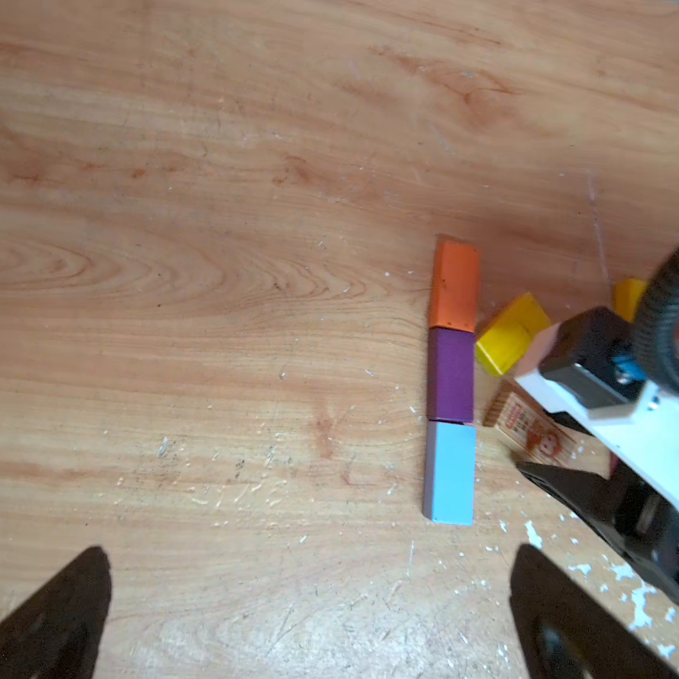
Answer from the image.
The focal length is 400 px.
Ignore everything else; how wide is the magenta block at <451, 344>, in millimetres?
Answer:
Around 32 millimetres
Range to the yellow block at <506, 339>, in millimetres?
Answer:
Around 289 millimetres
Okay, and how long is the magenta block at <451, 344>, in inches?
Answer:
Around 2.4 inches
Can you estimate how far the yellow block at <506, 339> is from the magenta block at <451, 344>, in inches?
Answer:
Around 1.7 inches
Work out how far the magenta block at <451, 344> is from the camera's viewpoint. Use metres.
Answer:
Around 0.280 metres
